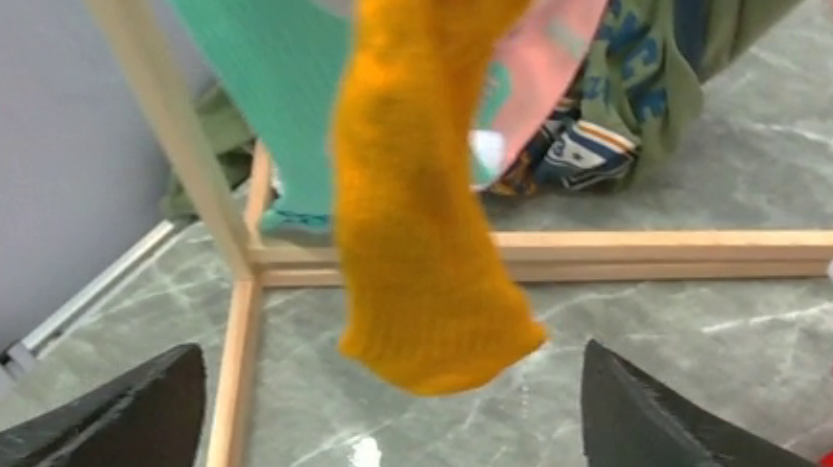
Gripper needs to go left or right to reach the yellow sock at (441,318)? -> For the yellow sock at (441,318), it's right.
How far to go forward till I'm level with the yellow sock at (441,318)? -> 1.0 in forward.
